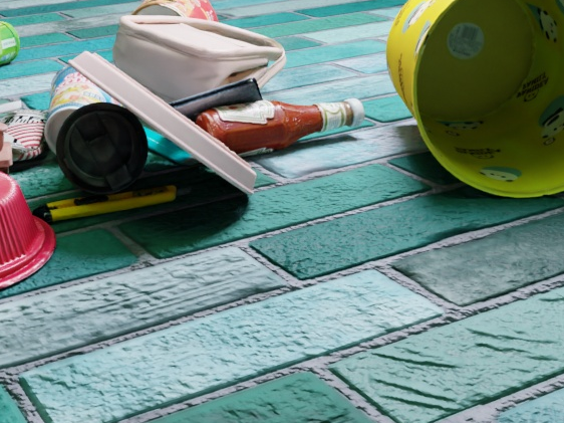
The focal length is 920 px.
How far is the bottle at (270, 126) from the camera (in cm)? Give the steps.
Edge pixels: (204, 129), (364, 107)
True size across the line of sight ~ 18.9 cm
Size in pixels = sqrt((364 - 204)**2 + (129 - 107)**2) = 162 px
Distance from the camera = focal length * true size / size in pixels = 920 * 18.9 / 162 = 107.3 cm
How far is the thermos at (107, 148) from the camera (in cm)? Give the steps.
Edge pixels: (55, 147), (148, 147)
True size across the line of sight ~ 9.7 cm
Size in pixels = 148 - 55 = 93 px
Distance from the camera = focal length * true size / size in pixels = 920 * 9.7 / 93 = 96.0 cm
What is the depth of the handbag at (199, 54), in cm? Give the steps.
Edge pixels: (114, 41), (284, 65)
True size across the line of sight ~ 23.1 cm
Size in pixels = sqrt((284 - 114)**2 + (65 - 41)**2) = 172 px
Distance from the camera = focal length * true size / size in pixels = 920 * 23.1 / 172 = 123.6 cm
